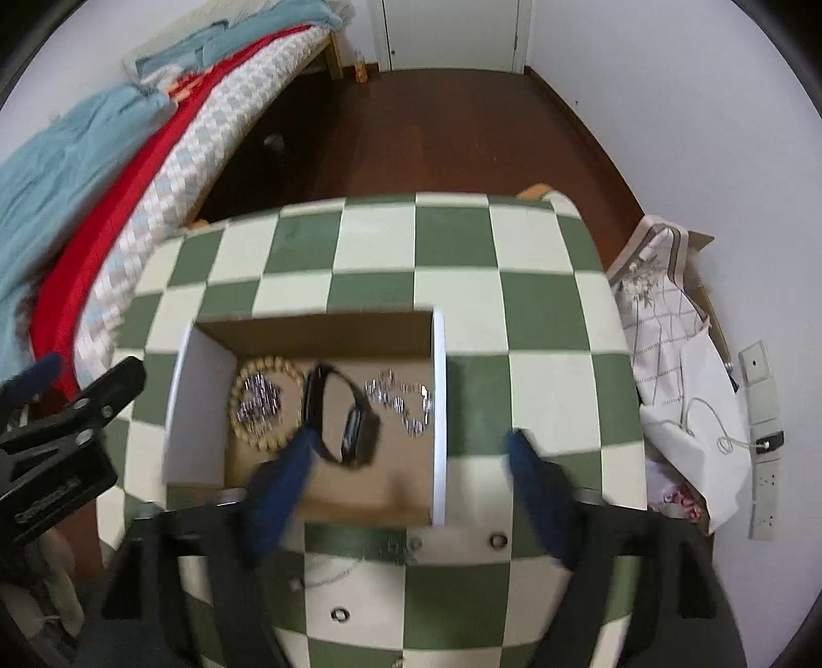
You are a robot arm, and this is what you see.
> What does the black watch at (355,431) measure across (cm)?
roughly 5.4 centimetres
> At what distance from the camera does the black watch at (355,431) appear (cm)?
About 19.4 centimetres.
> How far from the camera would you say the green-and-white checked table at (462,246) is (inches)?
Approximately 11.1 inches.
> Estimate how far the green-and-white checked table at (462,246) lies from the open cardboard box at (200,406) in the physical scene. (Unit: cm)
I'd say 26.1 centimetres.
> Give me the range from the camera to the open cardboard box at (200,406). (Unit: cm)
The depth is 19.6 centimetres.
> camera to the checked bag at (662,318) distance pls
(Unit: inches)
Roughly 19.5 inches from the viewpoint.
